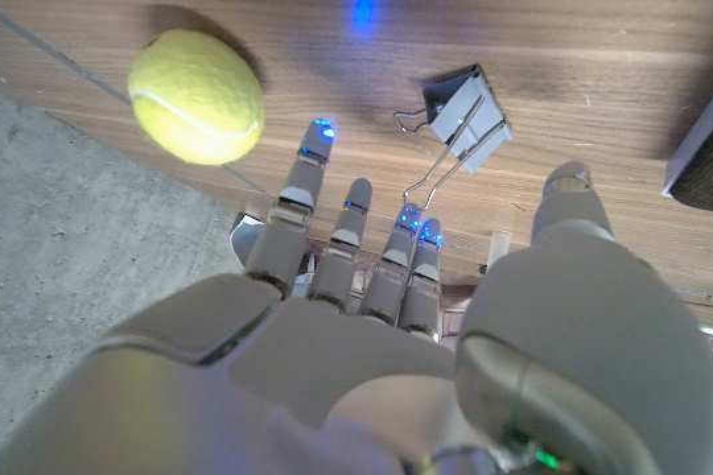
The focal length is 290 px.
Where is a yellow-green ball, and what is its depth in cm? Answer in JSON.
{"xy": [197, 96], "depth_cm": 14.8}
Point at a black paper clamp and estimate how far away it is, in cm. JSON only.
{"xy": [468, 111], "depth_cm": 15.8}
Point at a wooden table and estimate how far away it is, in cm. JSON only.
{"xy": [605, 66], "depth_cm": 12.6}
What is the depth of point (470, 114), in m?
0.16
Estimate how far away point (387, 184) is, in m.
0.31
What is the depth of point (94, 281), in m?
0.48
